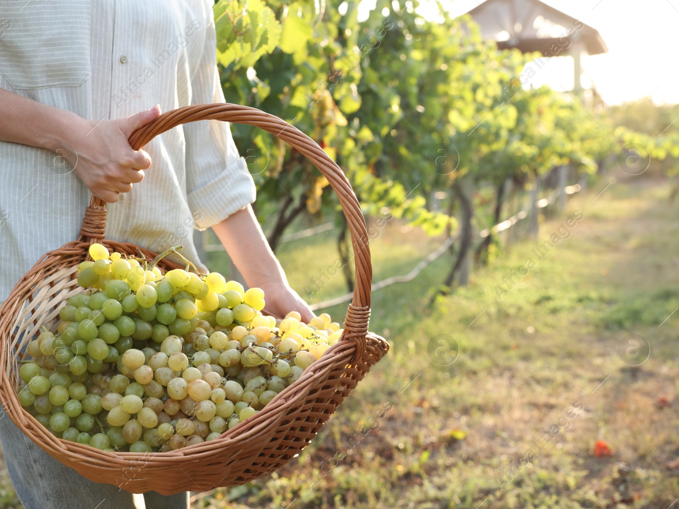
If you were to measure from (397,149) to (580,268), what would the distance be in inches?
157

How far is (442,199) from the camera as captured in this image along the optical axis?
327 inches

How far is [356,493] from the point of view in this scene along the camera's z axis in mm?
2466

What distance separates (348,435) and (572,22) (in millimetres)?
14510

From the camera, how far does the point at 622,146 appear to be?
13.7 m

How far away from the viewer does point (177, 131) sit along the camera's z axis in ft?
3.97

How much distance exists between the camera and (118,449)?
37.1 inches

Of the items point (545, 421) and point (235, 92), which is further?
point (545, 421)

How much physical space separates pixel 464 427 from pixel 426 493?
28.2 inches

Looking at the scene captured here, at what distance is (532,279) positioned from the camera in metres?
6.38

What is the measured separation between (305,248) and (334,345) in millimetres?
7323

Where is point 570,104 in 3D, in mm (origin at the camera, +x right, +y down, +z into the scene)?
(3694, -2391, 9087)

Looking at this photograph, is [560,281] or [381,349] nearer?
[381,349]

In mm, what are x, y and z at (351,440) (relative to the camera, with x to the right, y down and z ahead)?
(61, 945, 2915)

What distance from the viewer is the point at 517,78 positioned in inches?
224

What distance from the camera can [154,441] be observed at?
93 cm

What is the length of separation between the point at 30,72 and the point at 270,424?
2.45ft

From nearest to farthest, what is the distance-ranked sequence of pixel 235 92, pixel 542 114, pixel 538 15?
pixel 235 92, pixel 542 114, pixel 538 15

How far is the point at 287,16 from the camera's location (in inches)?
79.1

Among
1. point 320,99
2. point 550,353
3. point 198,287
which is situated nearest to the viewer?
point 198,287

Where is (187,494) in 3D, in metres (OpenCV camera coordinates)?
(-0.35, 0.55, 1.31)

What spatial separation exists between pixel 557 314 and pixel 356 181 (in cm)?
285

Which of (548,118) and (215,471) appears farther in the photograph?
(548,118)
